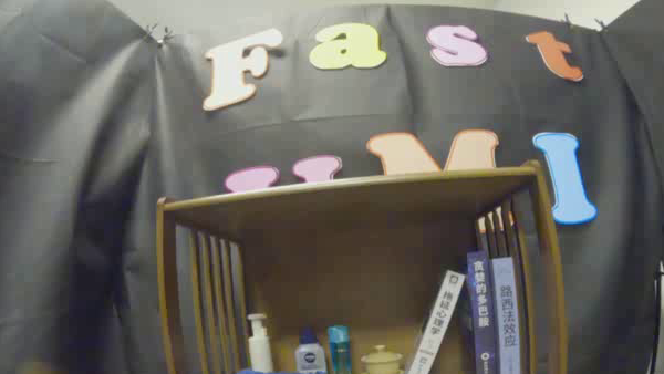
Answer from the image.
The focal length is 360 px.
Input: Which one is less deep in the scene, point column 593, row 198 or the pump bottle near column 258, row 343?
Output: Should be the pump bottle near column 258, row 343.
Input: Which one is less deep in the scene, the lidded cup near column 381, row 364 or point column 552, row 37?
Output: Should be the lidded cup near column 381, row 364.
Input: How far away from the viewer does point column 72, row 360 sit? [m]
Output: Point column 72, row 360 sits about 0.544 m away.
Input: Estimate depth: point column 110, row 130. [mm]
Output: Roughly 868 mm from the viewpoint.
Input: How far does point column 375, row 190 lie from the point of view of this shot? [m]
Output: I'd estimate 0.513 m.
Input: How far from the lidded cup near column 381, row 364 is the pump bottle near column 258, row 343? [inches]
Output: Close to 9.8 in.
